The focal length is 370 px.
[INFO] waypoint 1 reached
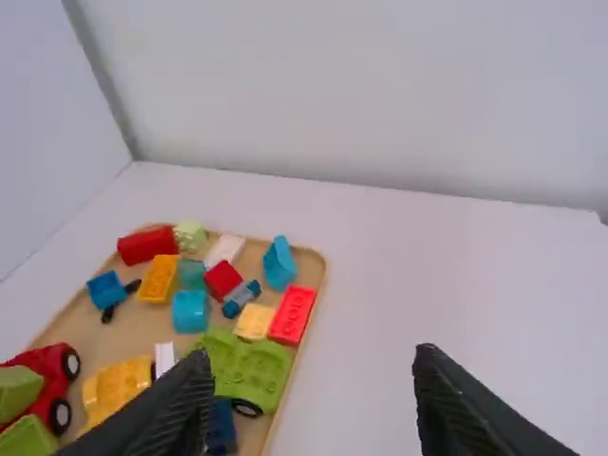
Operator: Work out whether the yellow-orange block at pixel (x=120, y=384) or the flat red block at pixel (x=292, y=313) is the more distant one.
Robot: the flat red block
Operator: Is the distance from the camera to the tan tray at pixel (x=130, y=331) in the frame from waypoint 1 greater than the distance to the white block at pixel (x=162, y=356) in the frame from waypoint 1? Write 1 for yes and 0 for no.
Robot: 1
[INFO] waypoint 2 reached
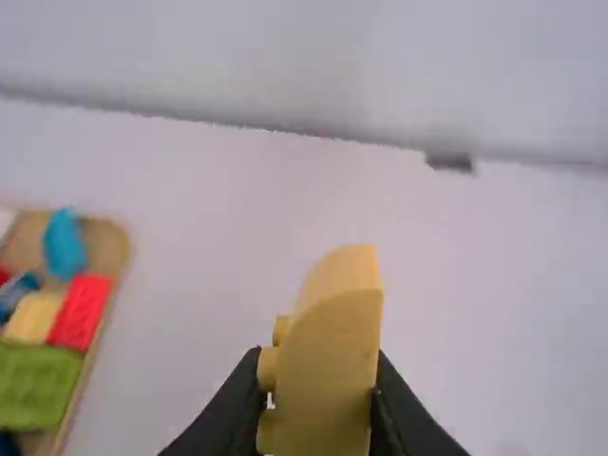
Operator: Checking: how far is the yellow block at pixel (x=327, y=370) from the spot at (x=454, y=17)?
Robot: about 0.404 metres
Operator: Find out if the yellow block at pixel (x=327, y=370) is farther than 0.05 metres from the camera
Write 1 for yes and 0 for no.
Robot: 1
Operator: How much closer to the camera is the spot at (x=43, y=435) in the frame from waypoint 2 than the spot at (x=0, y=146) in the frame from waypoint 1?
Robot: 0.156 metres
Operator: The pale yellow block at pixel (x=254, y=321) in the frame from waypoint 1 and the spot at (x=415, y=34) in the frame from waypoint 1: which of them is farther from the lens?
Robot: the spot at (x=415, y=34) in the frame from waypoint 1
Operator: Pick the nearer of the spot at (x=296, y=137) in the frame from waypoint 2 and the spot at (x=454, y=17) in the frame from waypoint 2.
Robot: the spot at (x=454, y=17) in the frame from waypoint 2
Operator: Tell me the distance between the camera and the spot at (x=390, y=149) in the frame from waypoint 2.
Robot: about 0.486 metres
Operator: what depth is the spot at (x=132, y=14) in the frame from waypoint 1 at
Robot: about 0.501 metres
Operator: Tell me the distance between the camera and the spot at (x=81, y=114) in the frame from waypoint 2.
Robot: about 0.446 metres
